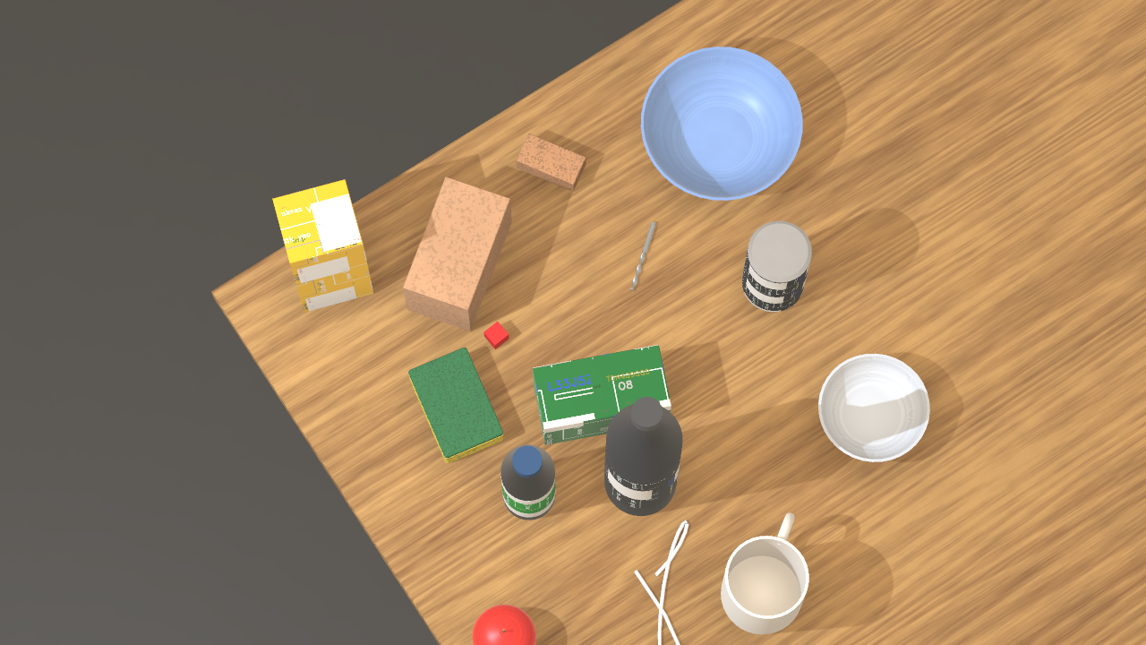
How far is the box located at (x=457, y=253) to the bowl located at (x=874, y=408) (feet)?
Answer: 1.5 feet.
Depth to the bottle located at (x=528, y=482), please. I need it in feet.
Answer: 10.8 feet.
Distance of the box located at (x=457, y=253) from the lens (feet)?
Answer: 11.1 feet.
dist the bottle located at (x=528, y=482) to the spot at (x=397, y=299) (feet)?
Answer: 1.0 feet.
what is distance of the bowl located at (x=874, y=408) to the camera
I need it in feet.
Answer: 11.3 feet.
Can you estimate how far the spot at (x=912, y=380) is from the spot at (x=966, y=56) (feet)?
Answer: 1.2 feet.
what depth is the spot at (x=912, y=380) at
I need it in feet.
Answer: 11.2 feet.
